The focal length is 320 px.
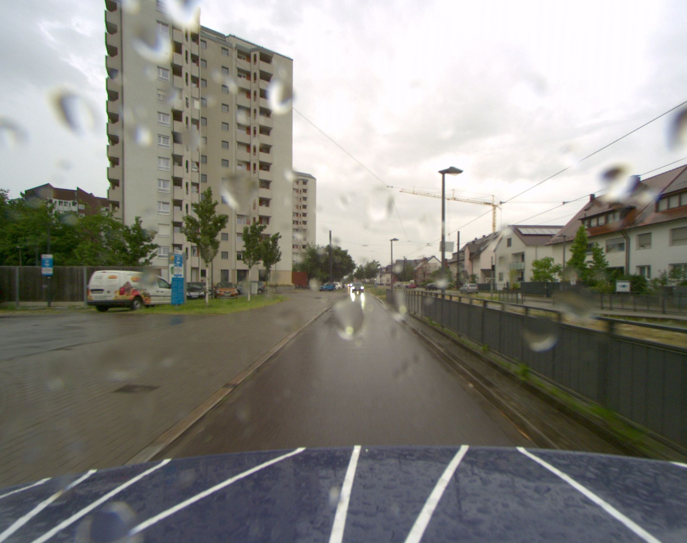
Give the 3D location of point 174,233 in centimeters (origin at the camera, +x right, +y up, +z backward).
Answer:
(-1973, 430, -3853)

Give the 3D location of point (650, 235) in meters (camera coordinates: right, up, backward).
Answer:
(26.27, 3.02, -26.02)

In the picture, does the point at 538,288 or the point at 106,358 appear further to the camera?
the point at 538,288

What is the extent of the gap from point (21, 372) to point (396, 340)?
758cm

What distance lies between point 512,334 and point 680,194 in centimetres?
3183

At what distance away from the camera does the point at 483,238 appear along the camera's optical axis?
231ft

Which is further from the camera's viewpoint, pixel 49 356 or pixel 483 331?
pixel 49 356

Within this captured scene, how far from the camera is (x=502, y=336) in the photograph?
185 inches

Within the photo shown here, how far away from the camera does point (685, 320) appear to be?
10.2 meters

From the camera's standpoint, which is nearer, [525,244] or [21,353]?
[21,353]

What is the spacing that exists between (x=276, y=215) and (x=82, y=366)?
4581cm

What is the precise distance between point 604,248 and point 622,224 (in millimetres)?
3379

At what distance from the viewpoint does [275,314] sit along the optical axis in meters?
15.2

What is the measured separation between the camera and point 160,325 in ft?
35.4

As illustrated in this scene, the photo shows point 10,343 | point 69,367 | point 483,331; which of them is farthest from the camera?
point 10,343

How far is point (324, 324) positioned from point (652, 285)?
25.4 m

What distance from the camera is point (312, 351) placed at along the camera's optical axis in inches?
299

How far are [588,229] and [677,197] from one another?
9017 mm

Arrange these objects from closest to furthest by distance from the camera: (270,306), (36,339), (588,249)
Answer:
(36,339), (270,306), (588,249)

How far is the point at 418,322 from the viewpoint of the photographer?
11086 millimetres

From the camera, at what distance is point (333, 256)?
66217 millimetres

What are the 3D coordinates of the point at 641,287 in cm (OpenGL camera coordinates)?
(2449, -130, -2484)

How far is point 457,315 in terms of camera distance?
6.98m
